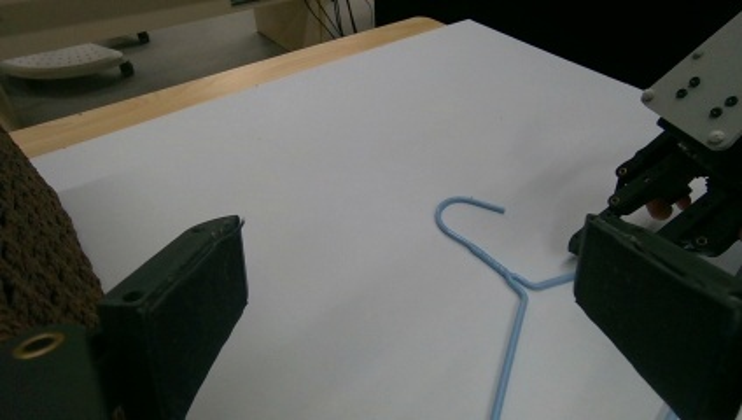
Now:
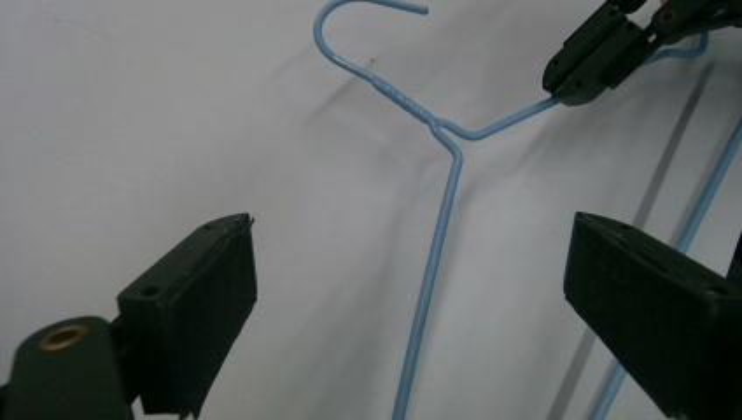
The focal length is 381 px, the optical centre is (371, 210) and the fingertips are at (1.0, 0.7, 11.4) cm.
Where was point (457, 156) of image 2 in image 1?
[523, 297]
